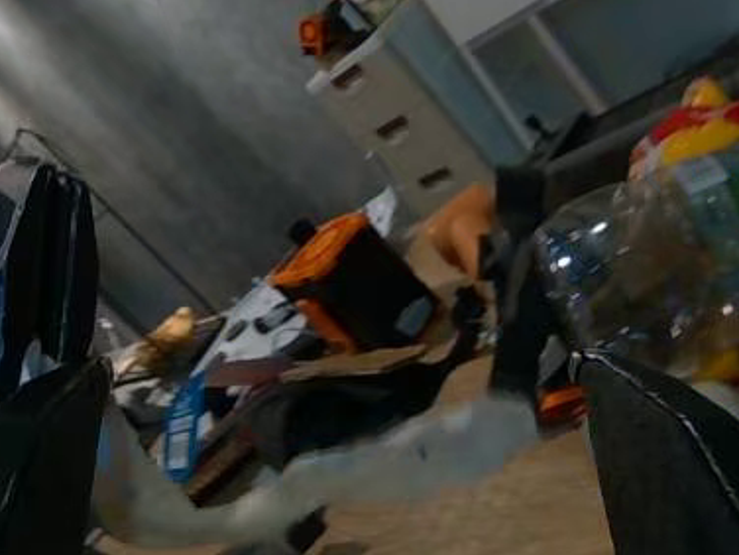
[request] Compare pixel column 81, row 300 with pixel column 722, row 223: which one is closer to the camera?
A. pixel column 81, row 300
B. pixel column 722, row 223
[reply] A
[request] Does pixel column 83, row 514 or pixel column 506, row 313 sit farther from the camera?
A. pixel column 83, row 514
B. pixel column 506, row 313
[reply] B
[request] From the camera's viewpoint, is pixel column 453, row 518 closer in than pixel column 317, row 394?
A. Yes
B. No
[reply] A
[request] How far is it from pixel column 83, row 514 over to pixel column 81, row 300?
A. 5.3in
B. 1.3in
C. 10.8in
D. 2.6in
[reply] B
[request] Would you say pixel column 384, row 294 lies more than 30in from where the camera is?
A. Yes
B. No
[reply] B
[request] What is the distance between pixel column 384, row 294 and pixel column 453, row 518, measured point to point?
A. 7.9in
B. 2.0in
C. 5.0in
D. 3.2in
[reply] A
